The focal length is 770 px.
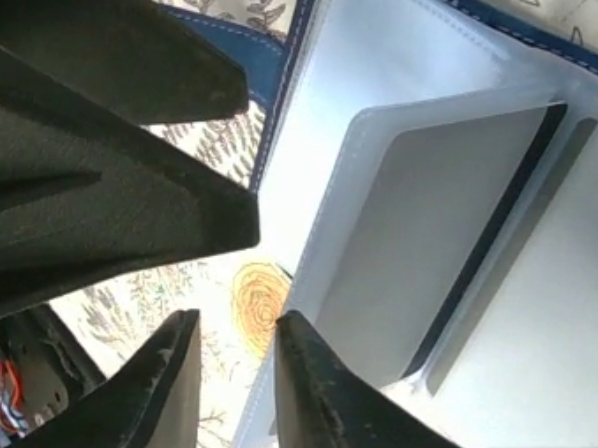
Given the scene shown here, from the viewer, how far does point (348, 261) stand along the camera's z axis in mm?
154

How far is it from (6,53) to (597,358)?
0.447 feet

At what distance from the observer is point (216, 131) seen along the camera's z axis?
0.264m

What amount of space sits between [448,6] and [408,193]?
5.5 cm

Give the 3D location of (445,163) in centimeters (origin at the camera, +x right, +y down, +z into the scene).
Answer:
(2.8, -1.2, 15.2)

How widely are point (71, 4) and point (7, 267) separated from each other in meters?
0.061

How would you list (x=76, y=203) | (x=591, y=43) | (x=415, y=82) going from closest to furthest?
(x=76, y=203)
(x=591, y=43)
(x=415, y=82)

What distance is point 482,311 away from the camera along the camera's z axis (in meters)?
0.191

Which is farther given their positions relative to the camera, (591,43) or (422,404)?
(422,404)

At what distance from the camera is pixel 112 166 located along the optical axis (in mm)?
137

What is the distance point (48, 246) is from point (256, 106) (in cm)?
11.3

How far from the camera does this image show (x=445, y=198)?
0.160m

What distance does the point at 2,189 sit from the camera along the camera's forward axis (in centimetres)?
13.4

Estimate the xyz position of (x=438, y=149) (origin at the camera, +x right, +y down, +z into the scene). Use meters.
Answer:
(0.026, -0.014, 0.147)

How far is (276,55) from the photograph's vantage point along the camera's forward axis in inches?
9.09

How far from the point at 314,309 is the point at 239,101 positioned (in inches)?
2.30

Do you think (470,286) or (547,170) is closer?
(547,170)

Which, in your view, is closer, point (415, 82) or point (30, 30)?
point (30, 30)

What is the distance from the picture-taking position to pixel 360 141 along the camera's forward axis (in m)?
0.138

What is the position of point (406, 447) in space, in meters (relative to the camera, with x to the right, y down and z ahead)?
(0.011, 0.023, 0.080)

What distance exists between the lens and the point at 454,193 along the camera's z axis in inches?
6.32

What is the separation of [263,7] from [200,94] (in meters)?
0.061

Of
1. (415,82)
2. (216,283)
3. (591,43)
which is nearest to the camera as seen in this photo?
(591,43)
